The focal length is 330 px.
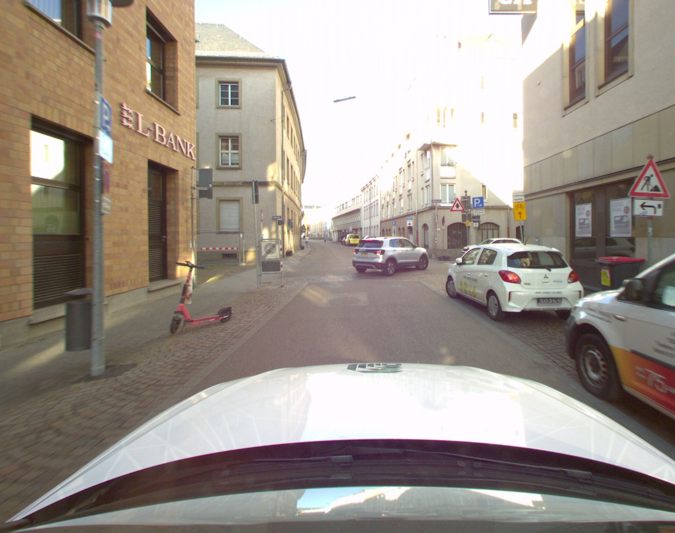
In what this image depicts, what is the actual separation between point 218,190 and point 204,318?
698 inches

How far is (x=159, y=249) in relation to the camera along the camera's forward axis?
9.96 m

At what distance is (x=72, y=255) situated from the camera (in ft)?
23.0

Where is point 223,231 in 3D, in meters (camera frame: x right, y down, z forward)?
(-6.15, -1.96, 18.95)

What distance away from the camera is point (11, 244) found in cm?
543

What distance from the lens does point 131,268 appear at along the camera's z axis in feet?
26.7

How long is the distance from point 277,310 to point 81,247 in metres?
4.07

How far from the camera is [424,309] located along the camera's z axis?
22.9 feet

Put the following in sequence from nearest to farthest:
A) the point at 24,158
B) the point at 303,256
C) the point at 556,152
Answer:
the point at 24,158, the point at 556,152, the point at 303,256

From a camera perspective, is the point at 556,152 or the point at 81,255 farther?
the point at 556,152

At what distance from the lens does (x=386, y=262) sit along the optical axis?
526 inches

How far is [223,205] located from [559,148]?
64.7ft

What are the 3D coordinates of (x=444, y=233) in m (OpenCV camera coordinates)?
(7.63, -2.32, 22.68)

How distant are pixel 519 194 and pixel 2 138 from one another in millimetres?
12312

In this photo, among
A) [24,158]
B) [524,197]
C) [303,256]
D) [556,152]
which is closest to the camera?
[24,158]

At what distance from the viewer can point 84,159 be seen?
23.1ft

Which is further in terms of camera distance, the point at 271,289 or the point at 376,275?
the point at 376,275

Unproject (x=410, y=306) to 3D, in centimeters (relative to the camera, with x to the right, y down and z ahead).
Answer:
(164, 86, 733)

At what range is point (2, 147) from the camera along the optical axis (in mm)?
5205

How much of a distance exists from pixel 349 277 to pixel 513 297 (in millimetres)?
7552

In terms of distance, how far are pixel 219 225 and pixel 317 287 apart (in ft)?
47.9

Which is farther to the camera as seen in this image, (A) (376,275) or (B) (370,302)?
(A) (376,275)

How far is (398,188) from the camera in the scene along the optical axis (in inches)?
1293
